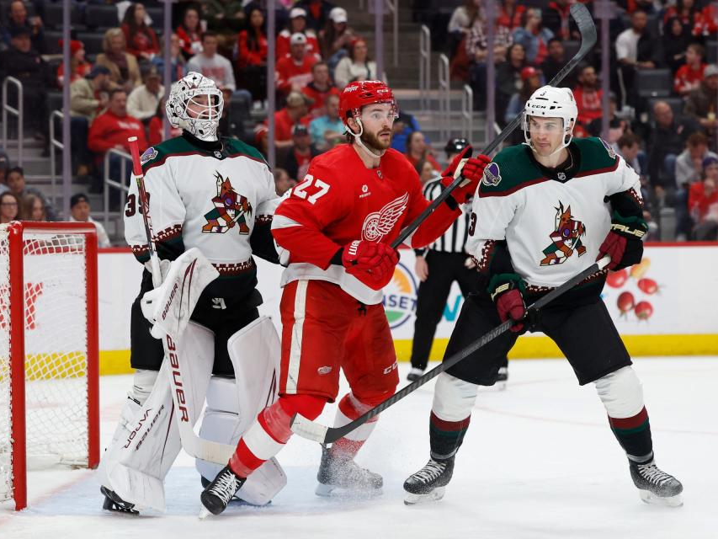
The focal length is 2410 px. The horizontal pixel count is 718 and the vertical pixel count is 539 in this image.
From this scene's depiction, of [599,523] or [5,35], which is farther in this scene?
[5,35]

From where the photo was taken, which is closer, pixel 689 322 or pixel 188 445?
pixel 188 445

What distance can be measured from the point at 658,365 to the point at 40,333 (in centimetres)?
407

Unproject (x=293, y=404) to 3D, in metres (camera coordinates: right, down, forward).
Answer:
(-0.18, 0.36, 6.45)

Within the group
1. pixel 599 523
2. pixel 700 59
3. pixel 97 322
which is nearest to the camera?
pixel 599 523

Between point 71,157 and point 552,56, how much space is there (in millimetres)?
4628

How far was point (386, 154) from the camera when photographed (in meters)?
6.86

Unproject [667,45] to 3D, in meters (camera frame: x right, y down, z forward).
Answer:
(2.19, -1.59, 17.14)

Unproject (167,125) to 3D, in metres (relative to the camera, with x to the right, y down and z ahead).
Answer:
(-1.06, -0.79, 13.22)

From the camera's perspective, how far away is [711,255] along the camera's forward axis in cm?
1451

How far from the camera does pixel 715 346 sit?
14660mm

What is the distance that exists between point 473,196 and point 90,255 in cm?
183

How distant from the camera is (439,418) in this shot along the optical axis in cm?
690

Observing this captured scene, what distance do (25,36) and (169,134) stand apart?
37.4 inches

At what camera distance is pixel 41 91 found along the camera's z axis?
1305 cm

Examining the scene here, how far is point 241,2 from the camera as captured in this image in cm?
1528

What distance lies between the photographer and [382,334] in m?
6.93

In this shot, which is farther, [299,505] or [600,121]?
[600,121]

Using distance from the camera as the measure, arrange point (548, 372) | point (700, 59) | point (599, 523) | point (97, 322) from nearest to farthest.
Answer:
1. point (599, 523)
2. point (97, 322)
3. point (548, 372)
4. point (700, 59)

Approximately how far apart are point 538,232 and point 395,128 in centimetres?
781

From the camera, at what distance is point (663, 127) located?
15668 millimetres

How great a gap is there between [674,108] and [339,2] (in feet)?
7.65

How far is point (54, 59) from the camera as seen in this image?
13.1 m
